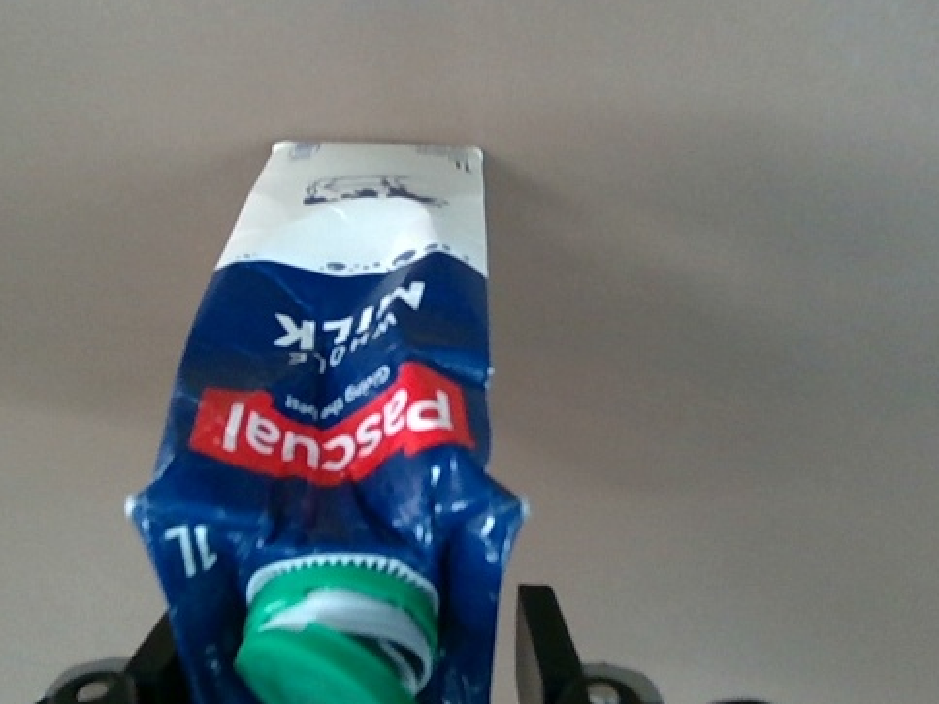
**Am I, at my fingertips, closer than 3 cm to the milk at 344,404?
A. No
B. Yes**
A

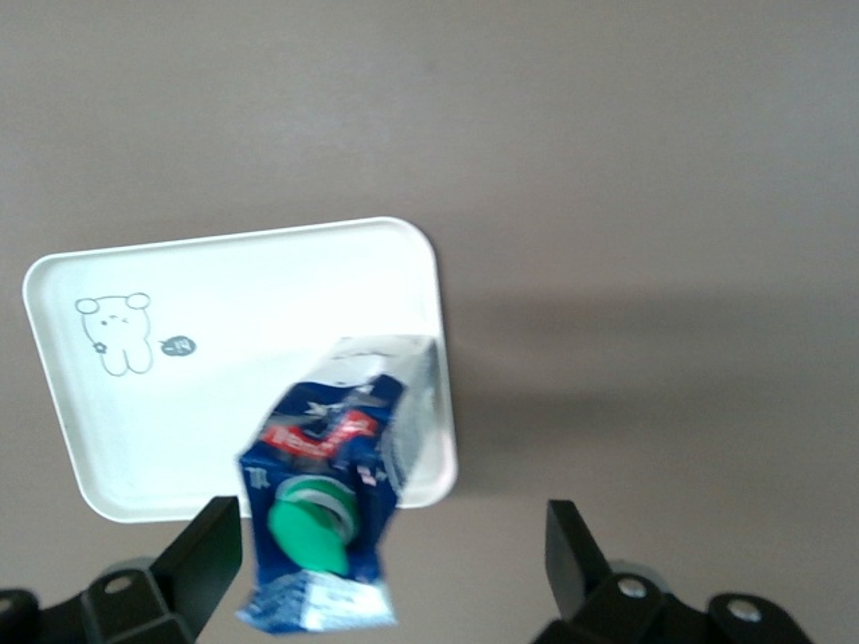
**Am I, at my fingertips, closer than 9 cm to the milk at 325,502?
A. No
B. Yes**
B

